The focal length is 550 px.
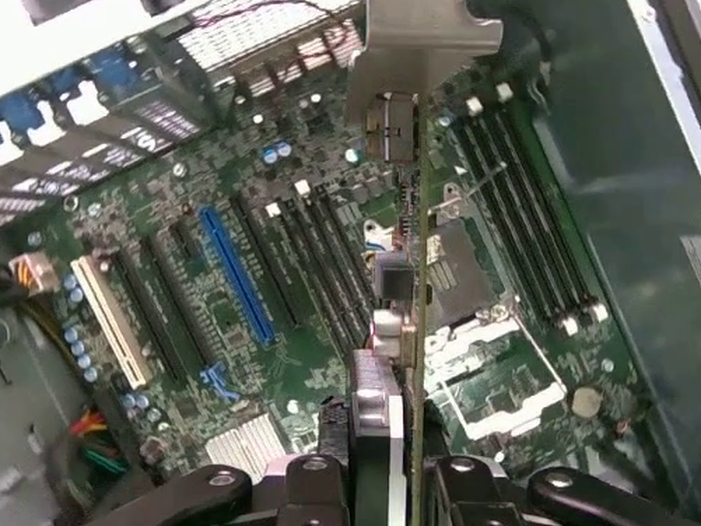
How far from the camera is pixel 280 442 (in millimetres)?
351

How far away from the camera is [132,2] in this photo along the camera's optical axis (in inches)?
7.44

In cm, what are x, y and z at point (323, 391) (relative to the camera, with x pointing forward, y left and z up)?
(35.1, 1.7, -8.1)

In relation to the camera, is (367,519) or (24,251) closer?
(367,519)

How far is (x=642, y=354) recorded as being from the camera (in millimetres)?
341

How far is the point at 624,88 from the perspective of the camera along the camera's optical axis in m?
0.227

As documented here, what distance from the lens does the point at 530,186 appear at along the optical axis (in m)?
0.346

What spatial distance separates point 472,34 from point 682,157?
14.9cm

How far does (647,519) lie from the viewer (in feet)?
0.290

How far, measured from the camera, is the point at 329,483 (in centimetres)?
9.9

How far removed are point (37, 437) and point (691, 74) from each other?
0.347 meters

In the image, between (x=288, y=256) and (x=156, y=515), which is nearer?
(x=156, y=515)

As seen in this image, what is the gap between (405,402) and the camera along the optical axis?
13.5 cm

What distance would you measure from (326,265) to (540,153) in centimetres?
15.4

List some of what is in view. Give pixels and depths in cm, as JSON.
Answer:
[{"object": "gpu", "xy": [412, 25], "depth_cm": 10.2}]

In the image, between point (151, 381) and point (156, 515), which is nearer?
point (156, 515)

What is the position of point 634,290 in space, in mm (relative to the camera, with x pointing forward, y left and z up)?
(314, -163, -16)

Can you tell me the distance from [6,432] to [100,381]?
2.91 inches
